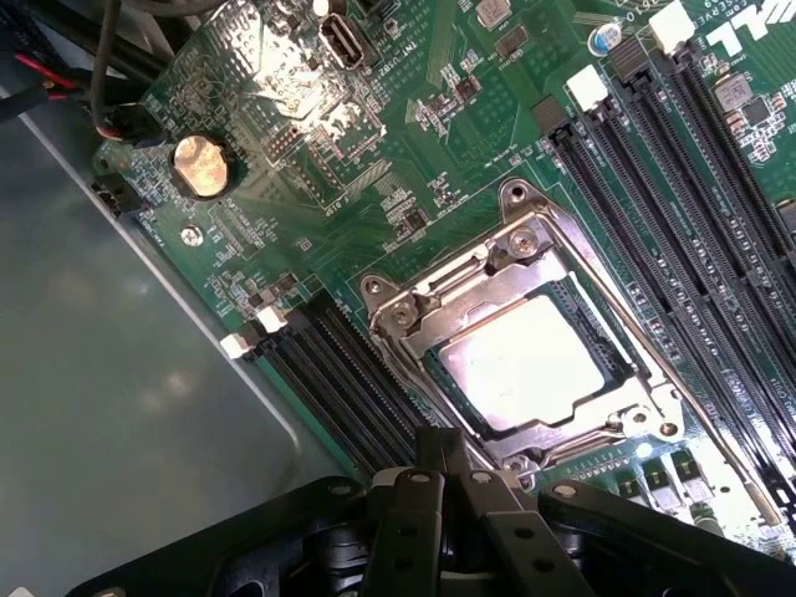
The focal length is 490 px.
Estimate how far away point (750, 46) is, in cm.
11.7
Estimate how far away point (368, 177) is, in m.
0.153
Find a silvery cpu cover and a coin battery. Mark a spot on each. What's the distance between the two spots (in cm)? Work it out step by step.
Silvery cpu cover: pixel (491, 280), depth ≈ 14.9 cm
Coin battery: pixel (202, 163), depth ≈ 16.0 cm
Offset in the image plane ≈ 10.0 cm
Depth offset = 16.0 - 14.9 = 1.1 cm
Straight-line distance = √(offset in the image plane² + depth offset²) = √(10.0² + 1.1²) = 10.1 cm
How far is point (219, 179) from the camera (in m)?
0.160
